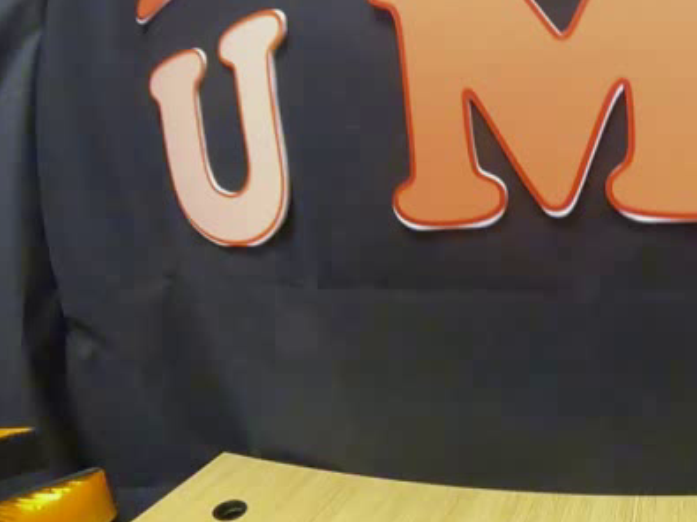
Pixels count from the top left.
- The point at (x=463, y=344) or the point at (x=224, y=505), which one's closer?
= point at (x=463, y=344)
- I'd like the distance from the camera to the point at (x=166, y=281). Give it in inches. Digits only.
= 30
- What's the depth of the point at (x=164, y=145) in this frame in inches? Digits only.
= 27
